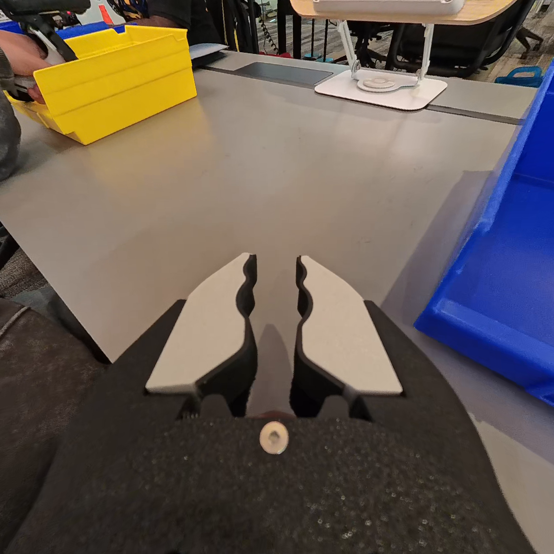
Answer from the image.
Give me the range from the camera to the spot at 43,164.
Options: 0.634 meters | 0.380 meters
0.380 meters

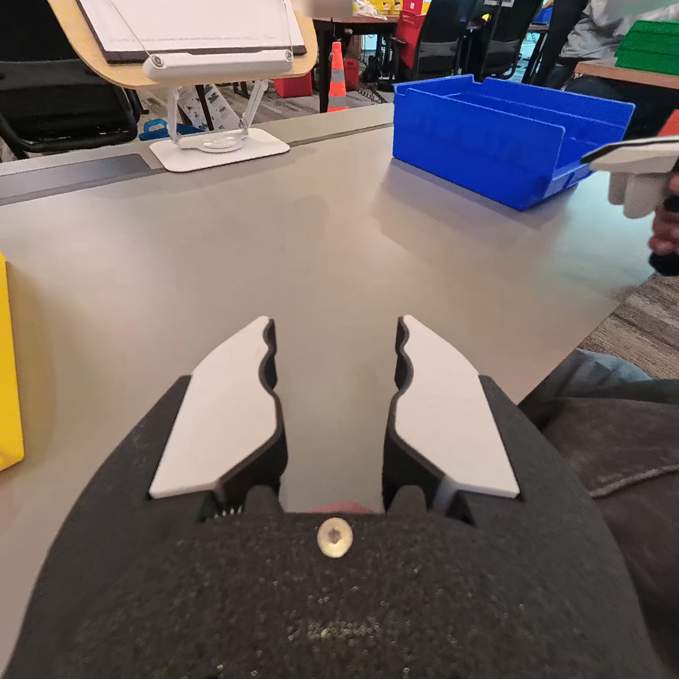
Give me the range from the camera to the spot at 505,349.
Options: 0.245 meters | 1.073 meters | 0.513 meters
0.245 meters

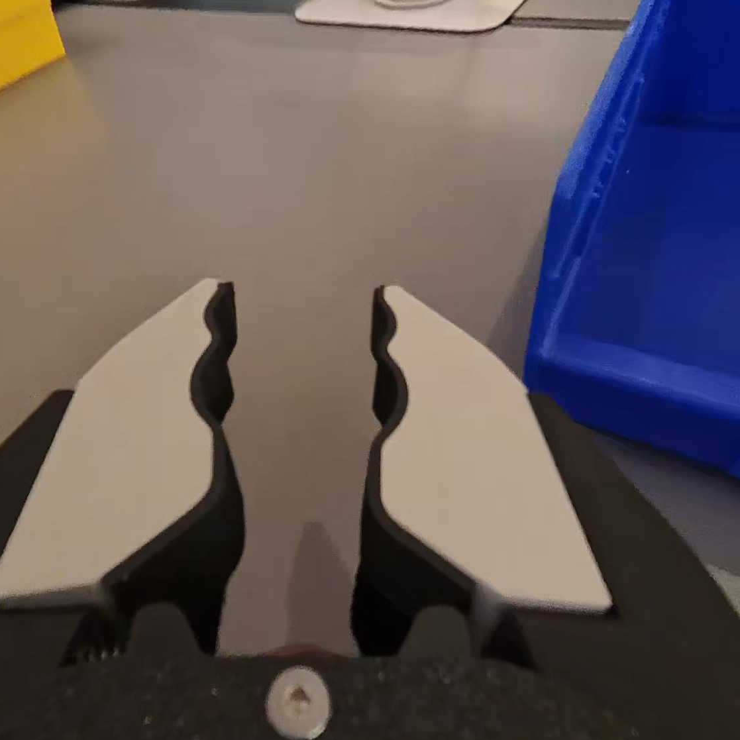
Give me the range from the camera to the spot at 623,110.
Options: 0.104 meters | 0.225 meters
0.225 meters

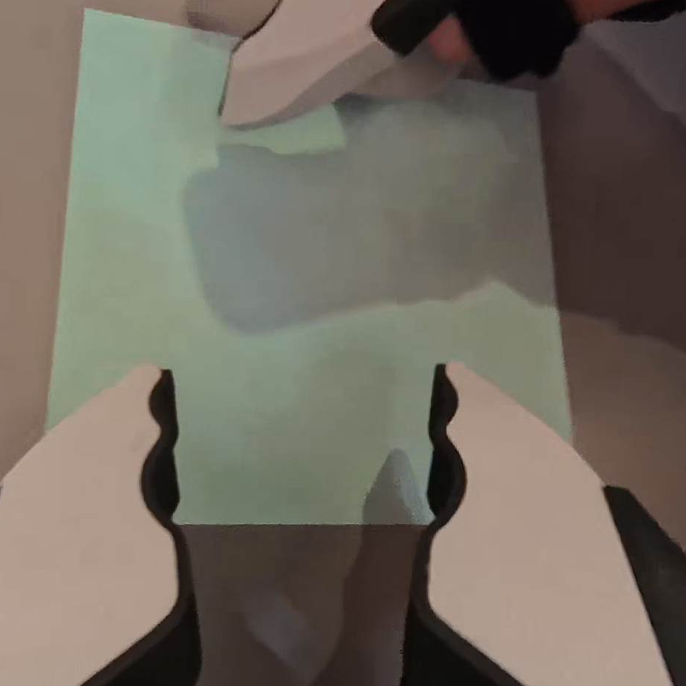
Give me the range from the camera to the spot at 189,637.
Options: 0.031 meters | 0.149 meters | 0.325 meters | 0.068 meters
0.068 meters

